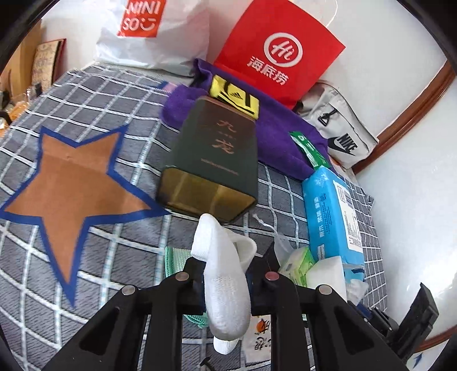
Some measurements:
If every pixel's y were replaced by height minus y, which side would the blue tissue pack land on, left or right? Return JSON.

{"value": "right"}

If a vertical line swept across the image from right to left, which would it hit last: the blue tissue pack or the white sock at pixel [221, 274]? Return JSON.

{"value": "the white sock"}

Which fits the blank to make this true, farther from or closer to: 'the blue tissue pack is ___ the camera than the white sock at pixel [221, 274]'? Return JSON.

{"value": "farther from"}

